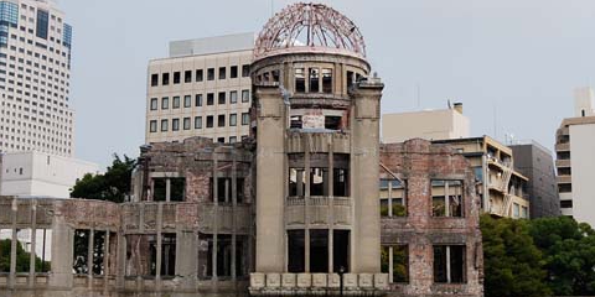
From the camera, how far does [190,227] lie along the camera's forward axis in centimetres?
5848

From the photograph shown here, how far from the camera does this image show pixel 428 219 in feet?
200

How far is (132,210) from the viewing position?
58744 millimetres

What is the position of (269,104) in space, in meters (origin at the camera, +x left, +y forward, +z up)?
(1.64, 55.95, 2.58)

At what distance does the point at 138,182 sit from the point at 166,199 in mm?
3191

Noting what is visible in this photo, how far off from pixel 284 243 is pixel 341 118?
12658 mm

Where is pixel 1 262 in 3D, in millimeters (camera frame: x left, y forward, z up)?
(20841, 67236, -8083)

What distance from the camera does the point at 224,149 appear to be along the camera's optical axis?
199 feet

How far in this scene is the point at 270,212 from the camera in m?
54.5

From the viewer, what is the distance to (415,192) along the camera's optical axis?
6148 centimetres

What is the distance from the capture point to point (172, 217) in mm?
58551

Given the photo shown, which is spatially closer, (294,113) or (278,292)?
(278,292)

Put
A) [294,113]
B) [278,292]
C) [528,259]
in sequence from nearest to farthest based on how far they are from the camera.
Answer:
1. [278,292]
2. [294,113]
3. [528,259]

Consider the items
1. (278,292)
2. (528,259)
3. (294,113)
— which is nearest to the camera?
(278,292)

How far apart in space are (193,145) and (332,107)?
956 centimetres

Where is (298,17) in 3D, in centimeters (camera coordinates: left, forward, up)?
(-4, 6261, 858)

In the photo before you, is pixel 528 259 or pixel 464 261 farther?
pixel 528 259

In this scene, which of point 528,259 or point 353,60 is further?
point 528,259

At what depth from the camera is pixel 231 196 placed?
60584 mm

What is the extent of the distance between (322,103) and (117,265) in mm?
17019

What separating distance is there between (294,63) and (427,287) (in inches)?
672

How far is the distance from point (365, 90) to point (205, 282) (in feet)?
49.8

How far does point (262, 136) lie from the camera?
5541 cm
